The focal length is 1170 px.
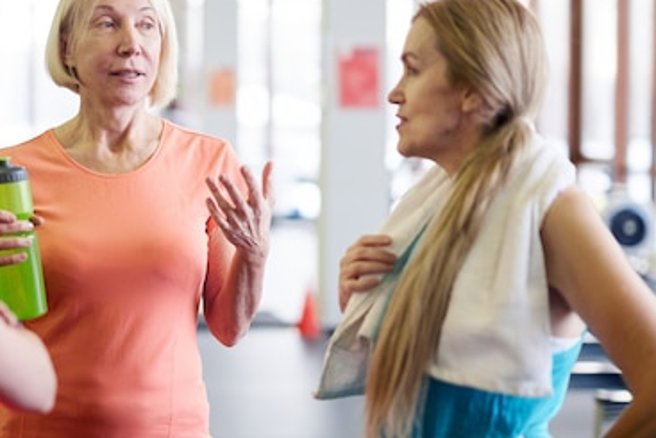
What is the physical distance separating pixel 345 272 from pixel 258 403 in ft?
13.2

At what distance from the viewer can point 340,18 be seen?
6.97m

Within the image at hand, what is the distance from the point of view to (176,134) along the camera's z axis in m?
1.93

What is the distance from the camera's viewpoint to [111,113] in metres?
1.88

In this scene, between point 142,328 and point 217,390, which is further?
point 217,390

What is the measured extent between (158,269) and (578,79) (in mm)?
9064

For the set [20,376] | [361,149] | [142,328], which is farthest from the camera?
[361,149]

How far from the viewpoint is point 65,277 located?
1762mm

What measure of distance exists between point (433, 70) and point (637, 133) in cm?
840

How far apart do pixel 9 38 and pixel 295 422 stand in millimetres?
11601

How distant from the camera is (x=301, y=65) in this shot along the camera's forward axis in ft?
49.0

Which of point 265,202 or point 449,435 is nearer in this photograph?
point 449,435

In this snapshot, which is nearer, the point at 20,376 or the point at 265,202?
the point at 20,376

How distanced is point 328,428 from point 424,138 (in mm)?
3718

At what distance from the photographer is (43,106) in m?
15.6

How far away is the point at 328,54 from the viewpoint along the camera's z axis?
279 inches

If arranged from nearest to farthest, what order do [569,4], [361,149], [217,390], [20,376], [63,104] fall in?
[20,376]
[217,390]
[361,149]
[569,4]
[63,104]

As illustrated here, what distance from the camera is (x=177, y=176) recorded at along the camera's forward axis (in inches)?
73.9

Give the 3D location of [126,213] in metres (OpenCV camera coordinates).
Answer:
(-0.32, -0.01, 1.81)

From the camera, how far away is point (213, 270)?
6.39 ft

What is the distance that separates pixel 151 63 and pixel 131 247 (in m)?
0.32

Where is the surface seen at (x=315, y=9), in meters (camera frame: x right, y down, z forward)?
(-0.16, -2.67, 14.93)

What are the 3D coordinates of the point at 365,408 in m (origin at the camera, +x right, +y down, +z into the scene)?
(0.04, 0.22, 1.40)
